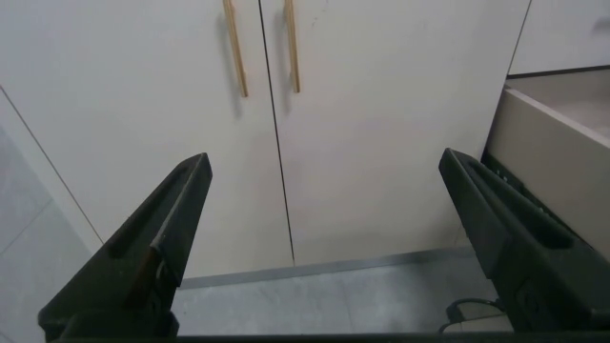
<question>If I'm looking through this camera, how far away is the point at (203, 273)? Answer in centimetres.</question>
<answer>Close to 78.2 cm.</answer>
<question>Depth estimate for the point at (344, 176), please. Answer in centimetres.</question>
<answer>Maybe 64.4 cm.</answer>
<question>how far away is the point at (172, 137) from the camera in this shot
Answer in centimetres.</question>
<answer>I'd say 55.8 cm.</answer>
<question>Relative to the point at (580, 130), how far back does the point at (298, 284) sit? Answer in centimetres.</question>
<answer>Depth difference is 42.9 cm.</answer>
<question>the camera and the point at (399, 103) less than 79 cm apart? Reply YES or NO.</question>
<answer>YES</answer>
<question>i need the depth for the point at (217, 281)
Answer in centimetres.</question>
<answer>Roughly 87.0 cm from the viewpoint.</answer>
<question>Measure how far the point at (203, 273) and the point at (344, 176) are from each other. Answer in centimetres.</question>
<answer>The distance is about 43.7 cm.</answer>
